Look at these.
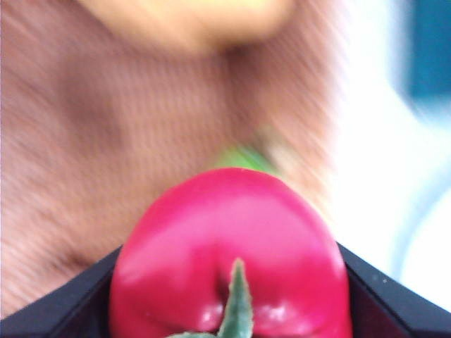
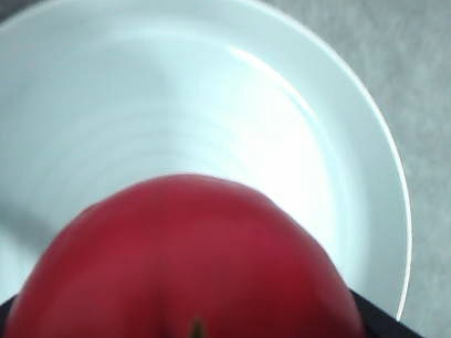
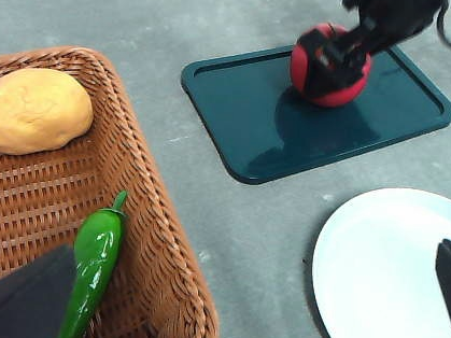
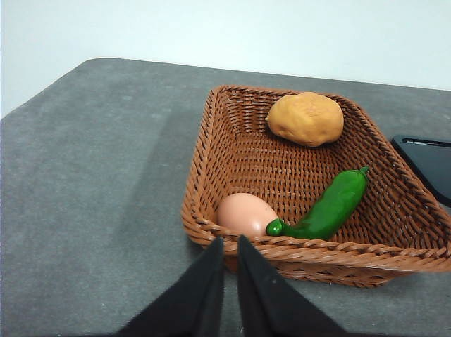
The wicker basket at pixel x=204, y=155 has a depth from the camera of eleven inches.
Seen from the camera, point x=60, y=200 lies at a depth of twelve inches.
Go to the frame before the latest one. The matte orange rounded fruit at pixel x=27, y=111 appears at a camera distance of fifteen inches.
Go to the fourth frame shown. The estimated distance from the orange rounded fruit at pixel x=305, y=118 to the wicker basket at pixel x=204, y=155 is six inches.
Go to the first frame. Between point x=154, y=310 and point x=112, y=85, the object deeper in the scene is point x=112, y=85.
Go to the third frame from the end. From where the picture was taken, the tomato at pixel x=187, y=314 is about three inches away.
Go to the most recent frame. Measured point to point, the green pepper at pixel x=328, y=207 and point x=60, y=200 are ten inches apart.
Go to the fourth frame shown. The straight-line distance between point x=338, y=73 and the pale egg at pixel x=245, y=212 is twenty-four inches.
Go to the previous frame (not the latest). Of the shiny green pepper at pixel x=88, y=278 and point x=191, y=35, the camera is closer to the shiny green pepper at pixel x=88, y=278.
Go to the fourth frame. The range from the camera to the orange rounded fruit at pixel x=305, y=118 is fifteen inches.
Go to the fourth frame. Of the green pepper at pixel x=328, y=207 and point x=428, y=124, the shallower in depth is the green pepper at pixel x=328, y=207.
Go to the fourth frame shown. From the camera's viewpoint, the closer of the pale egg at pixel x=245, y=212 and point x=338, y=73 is the pale egg at pixel x=245, y=212.
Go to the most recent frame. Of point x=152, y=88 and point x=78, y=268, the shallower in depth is point x=78, y=268.
